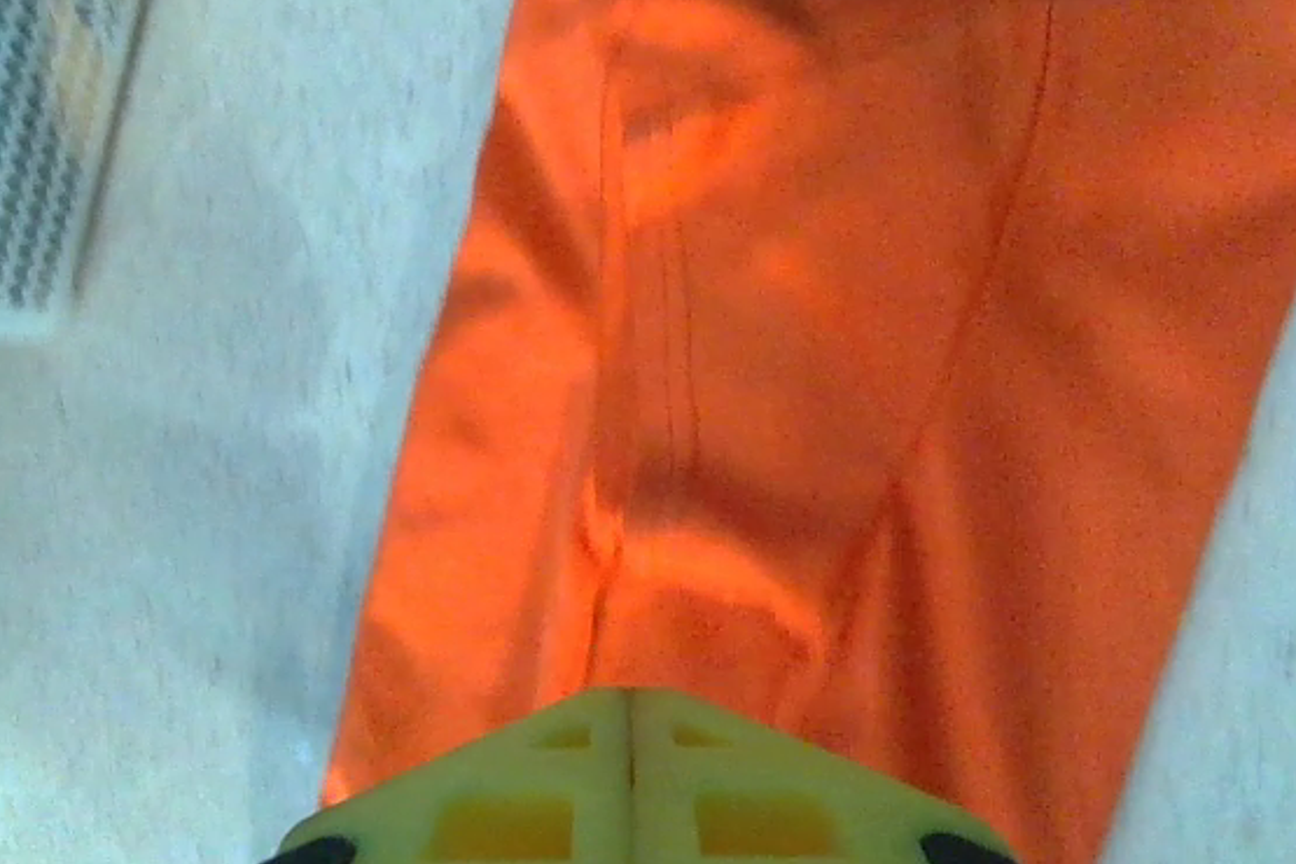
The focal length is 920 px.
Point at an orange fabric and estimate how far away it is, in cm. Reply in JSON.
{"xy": [867, 304], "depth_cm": 26.2}
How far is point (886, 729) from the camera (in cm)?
24.0
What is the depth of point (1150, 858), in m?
0.21
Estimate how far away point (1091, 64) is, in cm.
23.4
